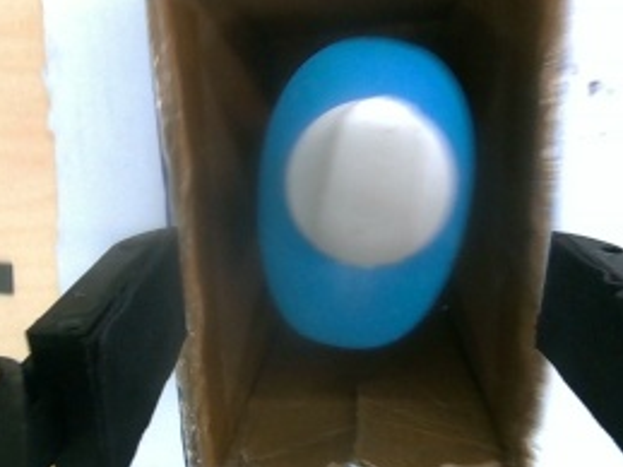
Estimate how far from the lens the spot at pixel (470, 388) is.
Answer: Approximately 166 millimetres
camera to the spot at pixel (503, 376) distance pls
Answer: Approximately 148 millimetres
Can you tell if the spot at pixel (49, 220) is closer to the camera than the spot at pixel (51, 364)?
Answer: No
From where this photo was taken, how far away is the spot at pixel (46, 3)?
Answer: Approximately 299 millimetres
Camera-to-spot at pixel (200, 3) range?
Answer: Approximately 153 millimetres
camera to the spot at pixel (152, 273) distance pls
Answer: Approximately 84 millimetres
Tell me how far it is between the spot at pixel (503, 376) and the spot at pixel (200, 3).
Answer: Approximately 139 millimetres
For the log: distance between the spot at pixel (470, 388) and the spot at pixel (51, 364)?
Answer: Approximately 134 millimetres
